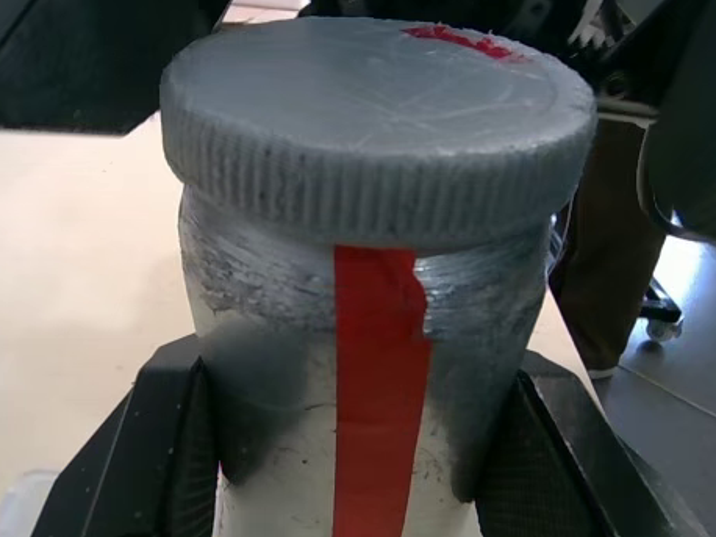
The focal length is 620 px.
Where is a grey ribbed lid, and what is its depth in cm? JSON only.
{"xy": [355, 130], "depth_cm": 5.7}
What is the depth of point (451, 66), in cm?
7.4
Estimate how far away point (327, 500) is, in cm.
7.5
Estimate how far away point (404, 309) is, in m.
0.06
